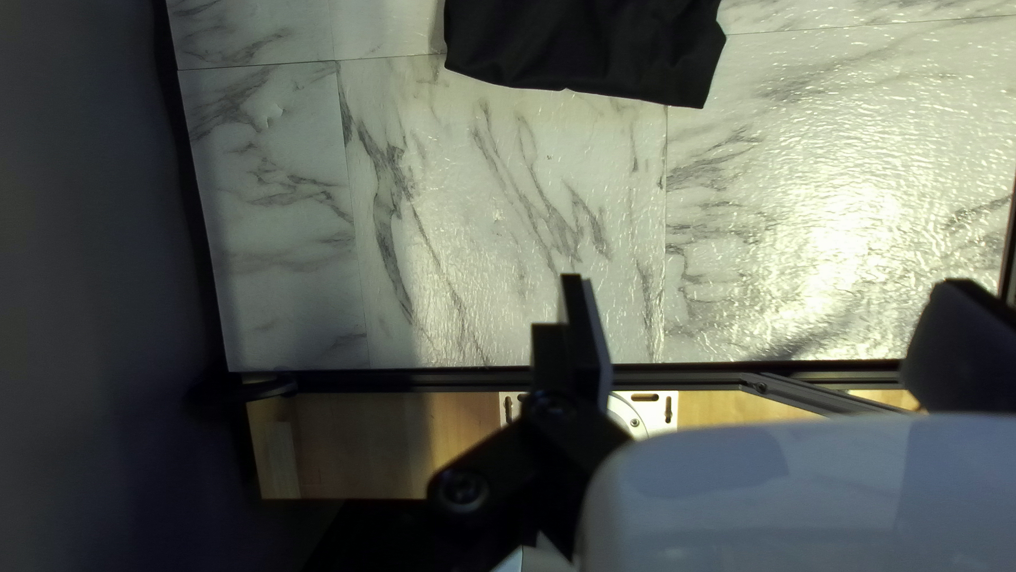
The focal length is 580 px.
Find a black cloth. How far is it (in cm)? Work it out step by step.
Pixel: (626, 48)
Opposite edges: (447, 54), (719, 54)
Span in the image = 719 - 447 = 272 px
Real span ~ 23.2 cm
Distance = focal length * real span / span in the image = 580 * 23.2 / 272 = 49.5 cm
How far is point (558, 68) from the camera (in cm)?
50.4
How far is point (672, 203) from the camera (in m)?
0.553
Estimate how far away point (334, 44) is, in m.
0.540
